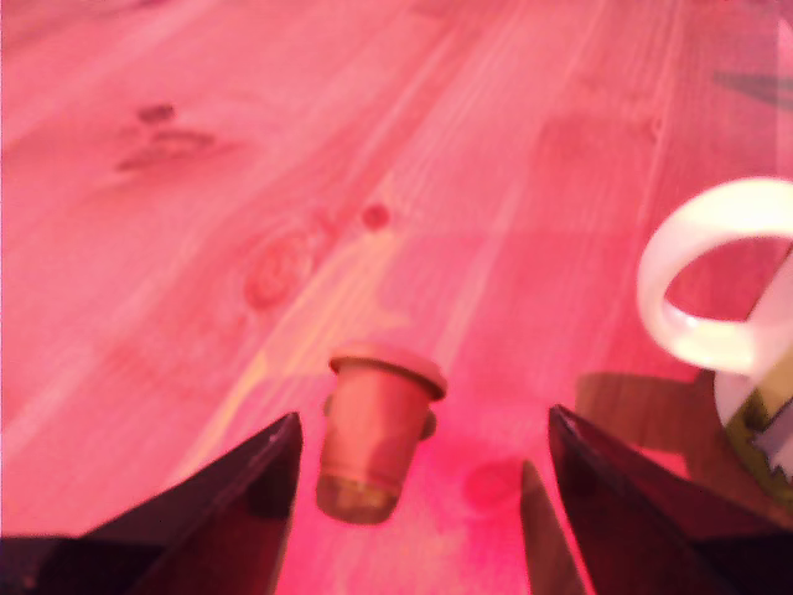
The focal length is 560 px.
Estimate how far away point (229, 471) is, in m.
0.098
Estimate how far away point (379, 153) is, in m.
0.223
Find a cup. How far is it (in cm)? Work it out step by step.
Location: (387, 384)
Opposite edges: (373, 522), (391, 346)
Span in pixels = sqrt((391 - 373)**2 + (522 - 346)**2) = 177 px
Physical span ~ 4.2 cm
Distance = focal length * physical span / span in pixels = 560 * 4.2 / 177 = 13.3 cm
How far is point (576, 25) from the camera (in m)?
0.293
